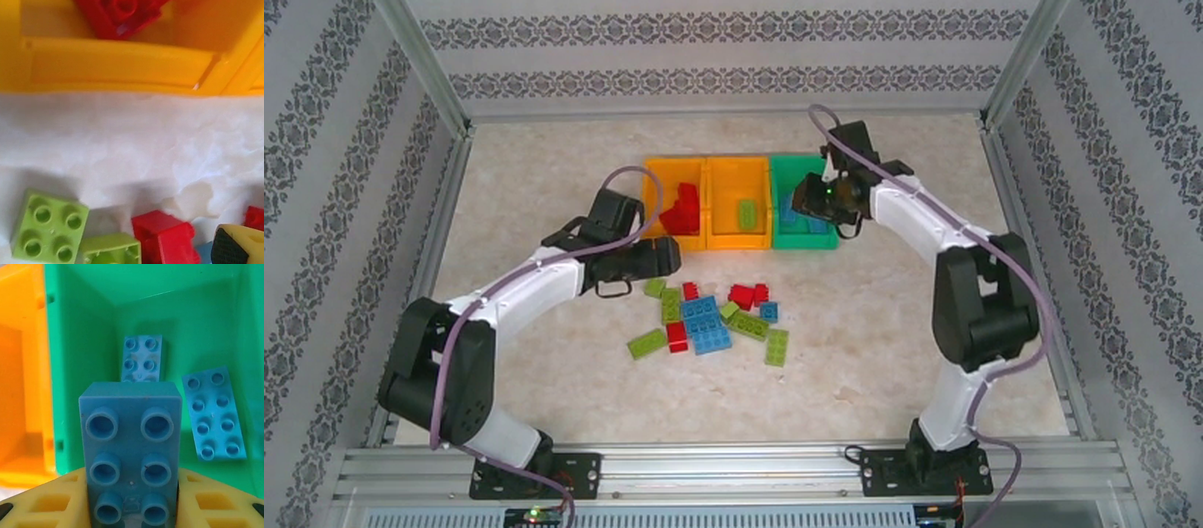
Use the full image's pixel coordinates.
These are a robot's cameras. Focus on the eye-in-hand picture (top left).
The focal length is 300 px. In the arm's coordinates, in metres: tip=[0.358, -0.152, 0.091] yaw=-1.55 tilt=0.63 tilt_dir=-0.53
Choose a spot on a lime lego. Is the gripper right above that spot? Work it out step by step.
Lime lego: at (49, 226)
Going straight down, the gripper lands at: (53, 205)
Error right in the image: about -0.002 m
Error up in the image: about -0.011 m
Image right, in the arm's axes = (cos(yaw), sin(yaw)) = (cos(-1.55), sin(-1.55)) = (0.021, -1.000)
Image up, in the arm's axes = (-sin(yaw), cos(yaw)) = (1.000, 0.021)
Move = error right * image right + error up * image up = -0.002 * (0.021, -1.000) + (-0.011) * (1.000, 0.021) = (-0.011, 0.002) m
New position = tip + move = (0.358, -0.152) + (-0.011, 0.002) = (0.347, -0.150) m
Length of the move = sqrt((-0.011)^2 + 0.002^2) = 0.011 m
Lined up (within 0.02 m)? 0.011 < 0.02, so yes
